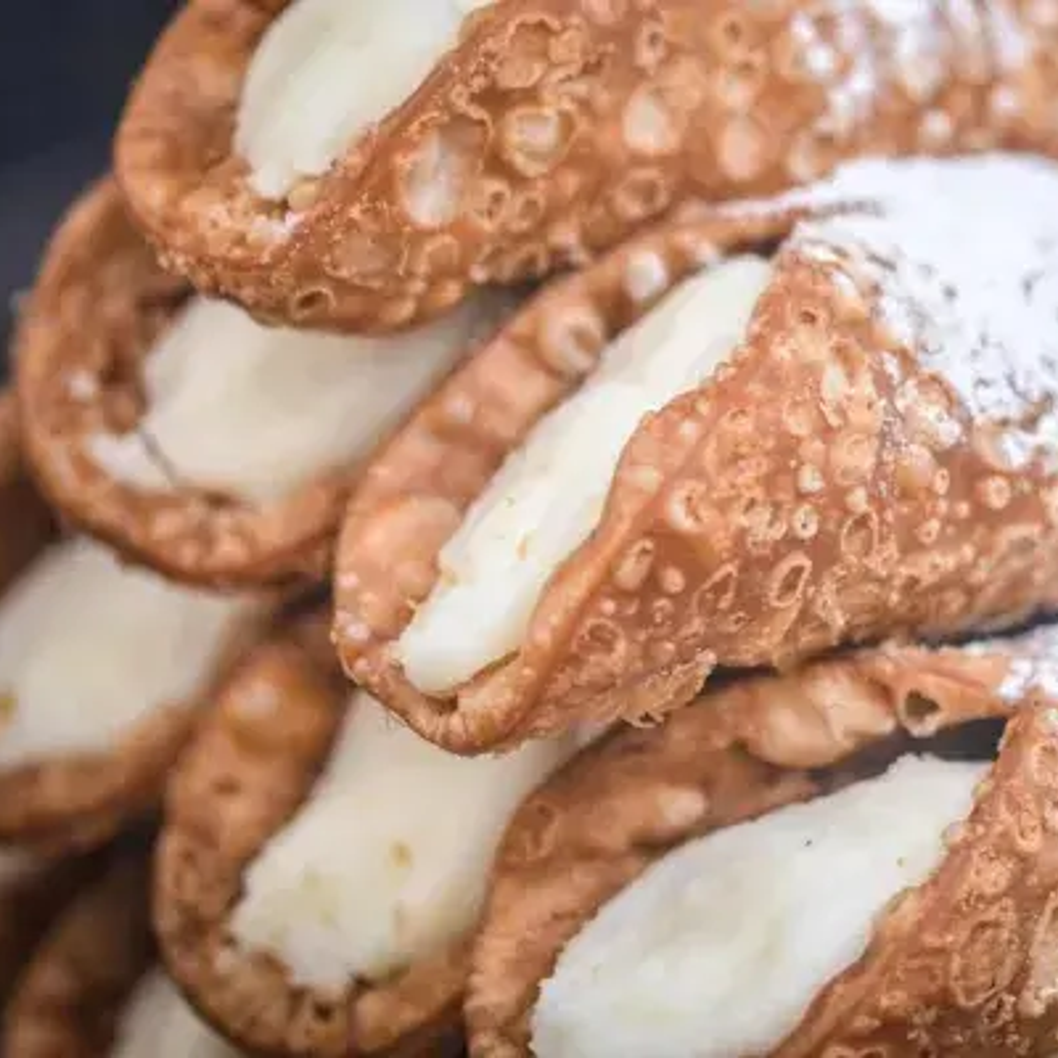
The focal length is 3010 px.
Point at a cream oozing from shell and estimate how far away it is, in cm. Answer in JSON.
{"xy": [567, 480], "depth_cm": 28.1}
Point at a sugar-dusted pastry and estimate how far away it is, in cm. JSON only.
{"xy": [919, 432], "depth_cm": 29.2}
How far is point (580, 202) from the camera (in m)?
0.298
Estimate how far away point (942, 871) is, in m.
0.280
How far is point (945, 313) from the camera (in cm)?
30.0
